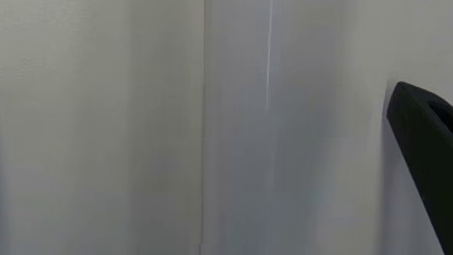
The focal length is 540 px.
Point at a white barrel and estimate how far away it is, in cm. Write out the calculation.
Location: (241, 151)
Opposite edges: (203, 109), (275, 113)
Size in pixels = sqrt((275 - 203)^2 + (113 - 109)^2) = 72 px
Real size: about 1.7 cm
Depth = focal length * real size / size in pixels = 540 * 1.7 / 72 = 12.8 cm
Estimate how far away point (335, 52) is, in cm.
13.0
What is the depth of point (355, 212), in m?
0.139
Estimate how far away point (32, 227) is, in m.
0.140
